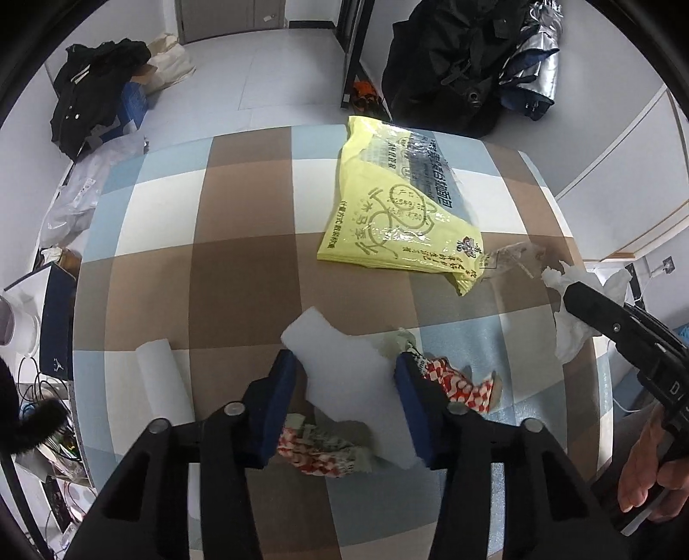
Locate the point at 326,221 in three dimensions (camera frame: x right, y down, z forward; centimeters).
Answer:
(-1.0, -4.3, 15.5)

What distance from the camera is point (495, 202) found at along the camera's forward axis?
7.38 inches

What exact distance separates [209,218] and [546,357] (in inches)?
9.93

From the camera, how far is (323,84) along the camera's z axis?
885mm

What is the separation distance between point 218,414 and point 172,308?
0.083 m

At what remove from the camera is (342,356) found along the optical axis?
11.2cm

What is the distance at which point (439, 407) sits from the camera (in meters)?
0.075

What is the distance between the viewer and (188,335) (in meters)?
0.122

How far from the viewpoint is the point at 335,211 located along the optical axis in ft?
0.479

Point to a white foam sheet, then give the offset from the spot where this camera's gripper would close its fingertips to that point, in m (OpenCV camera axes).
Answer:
[348,379], offset (0.003, 0.002, -0.021)

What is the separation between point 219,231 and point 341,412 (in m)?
0.121

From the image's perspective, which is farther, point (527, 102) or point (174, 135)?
point (174, 135)

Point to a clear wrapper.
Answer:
(512, 258)

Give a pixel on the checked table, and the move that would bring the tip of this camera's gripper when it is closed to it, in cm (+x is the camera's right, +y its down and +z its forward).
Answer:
(241,275), offset (-5.5, -4.5, 0.7)

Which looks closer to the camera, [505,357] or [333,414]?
[333,414]

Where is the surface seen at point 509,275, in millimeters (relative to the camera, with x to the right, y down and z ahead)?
(122, -14, 167)

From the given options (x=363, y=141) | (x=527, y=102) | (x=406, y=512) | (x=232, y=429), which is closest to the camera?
(x=232, y=429)

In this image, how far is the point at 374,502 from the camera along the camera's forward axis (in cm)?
11.0

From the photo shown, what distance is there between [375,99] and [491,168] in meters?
0.819

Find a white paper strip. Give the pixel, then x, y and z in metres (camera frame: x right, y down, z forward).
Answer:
(161, 379), at (-0.090, 0.042, 0.104)

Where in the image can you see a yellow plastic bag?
(396,206)

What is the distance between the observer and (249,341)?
0.418 ft
